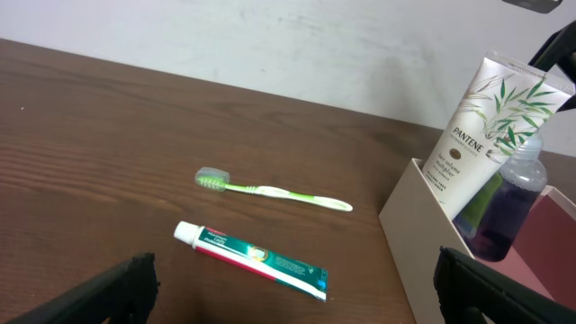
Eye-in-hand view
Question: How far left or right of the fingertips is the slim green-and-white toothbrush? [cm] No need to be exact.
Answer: Left by 9 centimetres.

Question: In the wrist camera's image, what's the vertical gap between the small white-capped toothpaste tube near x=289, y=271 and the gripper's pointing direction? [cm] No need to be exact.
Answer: Down by 13 centimetres.

